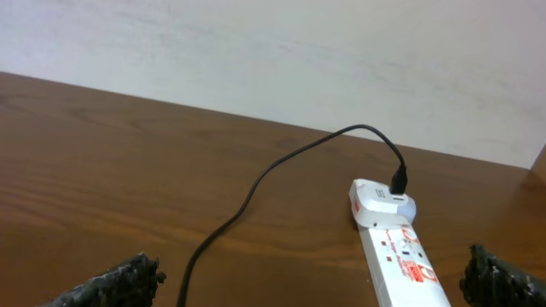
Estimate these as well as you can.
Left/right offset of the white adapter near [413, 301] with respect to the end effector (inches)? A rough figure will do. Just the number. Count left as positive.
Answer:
-4
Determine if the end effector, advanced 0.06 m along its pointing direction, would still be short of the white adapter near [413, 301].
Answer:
yes
